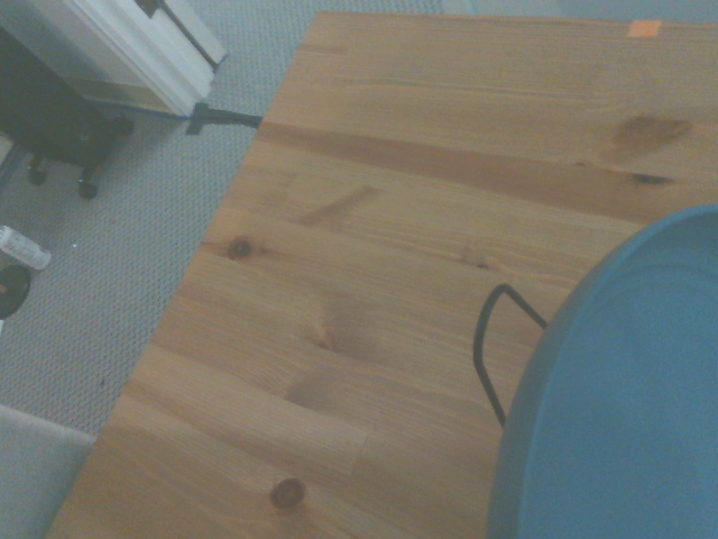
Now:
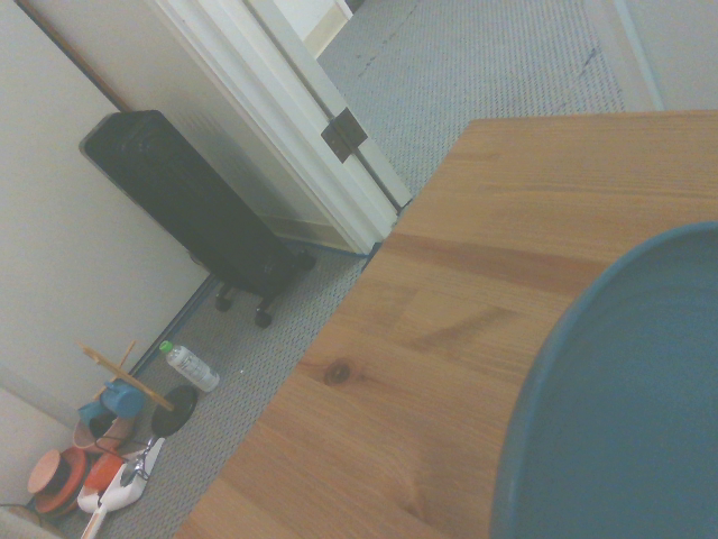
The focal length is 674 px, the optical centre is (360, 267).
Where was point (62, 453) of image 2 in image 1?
out of view
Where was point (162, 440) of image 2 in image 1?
[2, 322]
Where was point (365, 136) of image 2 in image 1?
out of view
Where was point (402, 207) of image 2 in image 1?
[217, 64]
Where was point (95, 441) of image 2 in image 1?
out of view
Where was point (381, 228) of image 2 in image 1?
[200, 87]
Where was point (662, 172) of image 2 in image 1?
[479, 69]
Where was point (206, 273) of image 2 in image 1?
[10, 144]
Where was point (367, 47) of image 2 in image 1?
out of view
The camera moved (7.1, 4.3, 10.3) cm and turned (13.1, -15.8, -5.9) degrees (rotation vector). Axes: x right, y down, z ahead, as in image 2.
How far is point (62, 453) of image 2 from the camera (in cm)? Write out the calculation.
Match in image 1: out of view, so can't triangulate
Depth by eye ≈ 205.2 cm
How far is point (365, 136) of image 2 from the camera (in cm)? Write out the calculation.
Match in image 1: out of view, so can't triangulate
Depth by eye ≈ 185.6 cm
